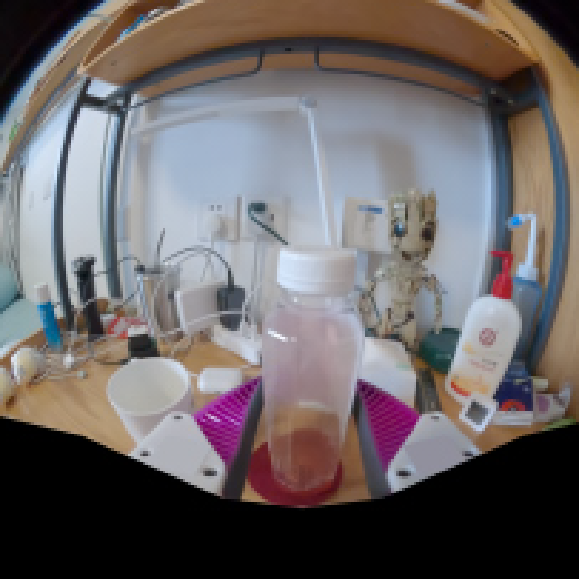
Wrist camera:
Compute the depth of the point at <295, 286> in camera coordinates.
4.3 in
What's the distance from my viewpoint to the point at <483, 198>?
13.9 in
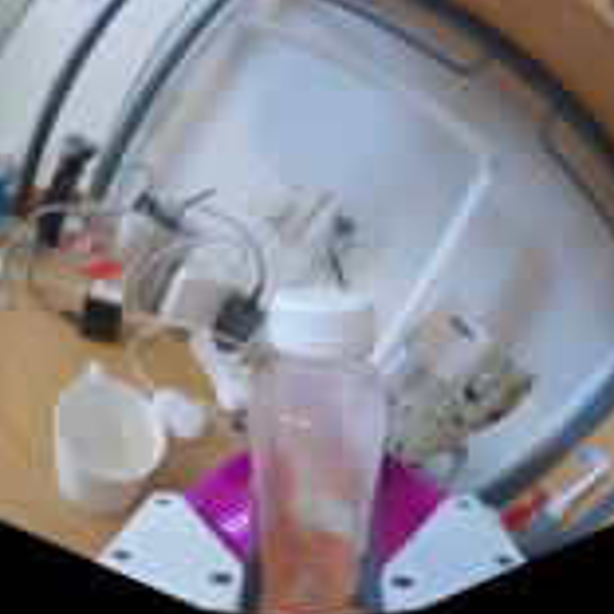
Compute the depth of the point at <57, 332> in camera coordinates.
11.3 in
What's the distance from my viewpoint to the point at <222, 249>?
18.5 in
